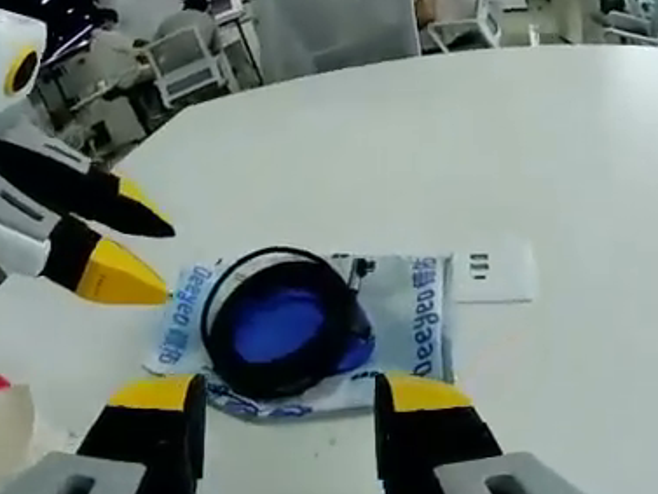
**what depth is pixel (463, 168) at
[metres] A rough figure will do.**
0.36

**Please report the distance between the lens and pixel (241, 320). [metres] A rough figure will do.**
0.26

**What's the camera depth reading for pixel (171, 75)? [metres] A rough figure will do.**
2.49

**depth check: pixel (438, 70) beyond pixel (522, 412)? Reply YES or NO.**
YES

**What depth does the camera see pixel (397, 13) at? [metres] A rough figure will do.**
0.71

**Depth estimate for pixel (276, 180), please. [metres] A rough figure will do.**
0.45

